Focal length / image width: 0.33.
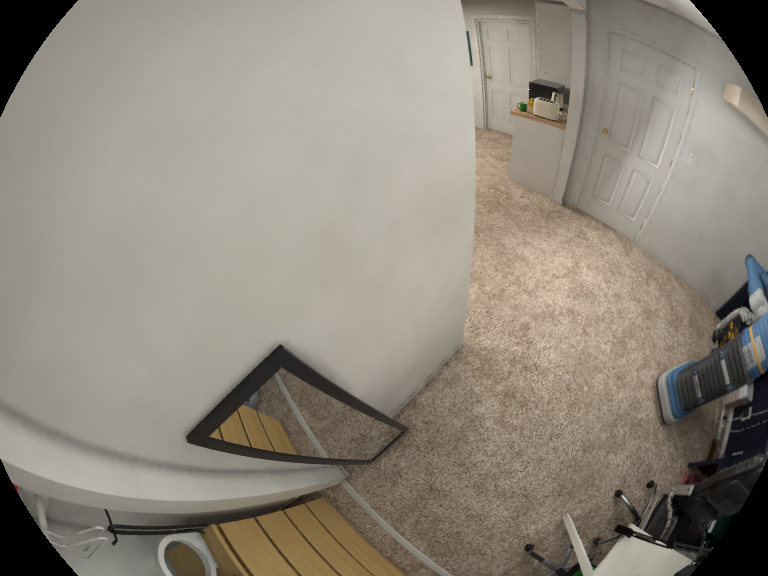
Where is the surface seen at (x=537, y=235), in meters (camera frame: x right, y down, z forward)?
(1.500, -0.513, 2.125)

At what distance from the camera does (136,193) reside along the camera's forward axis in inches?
7.25

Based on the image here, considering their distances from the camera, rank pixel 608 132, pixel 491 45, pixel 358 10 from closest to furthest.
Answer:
1. pixel 358 10
2. pixel 608 132
3. pixel 491 45

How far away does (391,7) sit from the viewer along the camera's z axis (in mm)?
234

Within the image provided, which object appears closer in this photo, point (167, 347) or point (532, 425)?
point (167, 347)

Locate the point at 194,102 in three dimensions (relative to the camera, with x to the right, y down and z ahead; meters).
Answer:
(-0.222, -0.217, 0.179)

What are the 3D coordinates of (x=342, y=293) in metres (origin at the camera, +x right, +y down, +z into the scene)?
(-0.093, 0.012, 0.562)

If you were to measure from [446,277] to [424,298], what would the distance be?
0.410ft

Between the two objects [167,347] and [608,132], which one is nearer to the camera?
[167,347]

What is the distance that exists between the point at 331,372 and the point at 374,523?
1.356m

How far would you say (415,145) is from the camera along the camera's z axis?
0.466 m

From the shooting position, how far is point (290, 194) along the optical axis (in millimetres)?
351

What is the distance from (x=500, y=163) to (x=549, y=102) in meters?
1.306

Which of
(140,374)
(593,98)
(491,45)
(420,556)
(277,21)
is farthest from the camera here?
(491,45)

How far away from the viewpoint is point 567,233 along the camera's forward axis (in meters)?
2.055

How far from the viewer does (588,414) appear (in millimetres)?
1192

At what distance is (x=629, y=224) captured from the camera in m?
1.722

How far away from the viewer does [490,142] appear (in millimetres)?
3305

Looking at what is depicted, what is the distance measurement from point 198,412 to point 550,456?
6.072 ft

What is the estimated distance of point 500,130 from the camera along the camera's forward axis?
3470 mm

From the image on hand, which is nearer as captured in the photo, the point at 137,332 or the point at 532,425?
the point at 137,332

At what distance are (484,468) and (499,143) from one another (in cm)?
414.2

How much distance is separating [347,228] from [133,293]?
1.279ft
